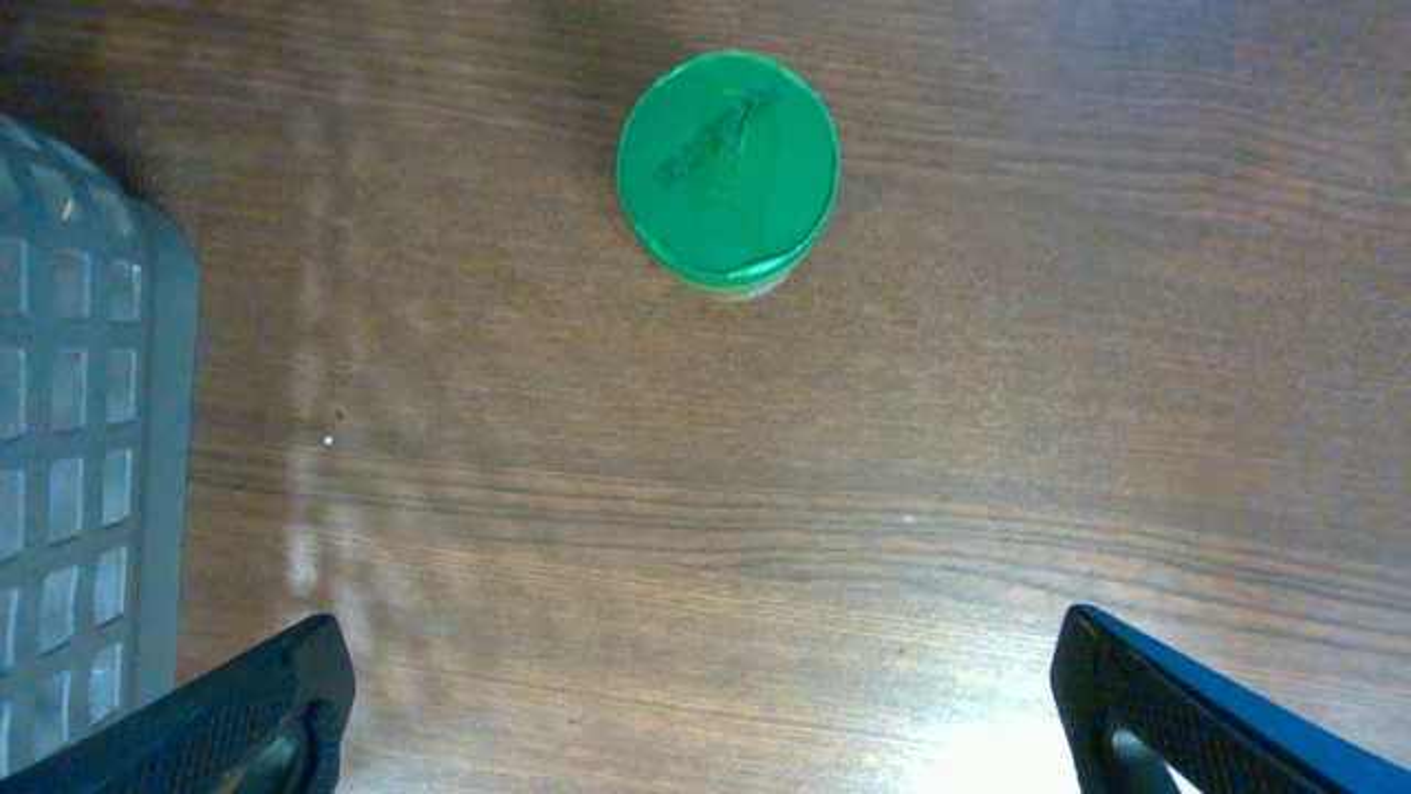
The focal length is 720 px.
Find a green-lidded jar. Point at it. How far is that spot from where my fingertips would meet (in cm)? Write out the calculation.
Where the fingertips would meet: pixel (699, 651), depth ≈ 9.5 cm
Green-lidded jar: pixel (728, 155), depth ≈ 21.0 cm
Ahead = object depth − fingertip depth = 21.0 − 9.5 = 11.5 cm
Right of the fingertips ≈ 0.7 cm
Down from the fingertips ≈ -10.5 cm
Distance = √(ahead² + right² + down²) = √(11.5² + 0.7² + (-10.5)²) = 15.6 cm
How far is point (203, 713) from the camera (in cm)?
7.2
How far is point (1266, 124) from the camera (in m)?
0.286
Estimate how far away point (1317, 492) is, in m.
0.292
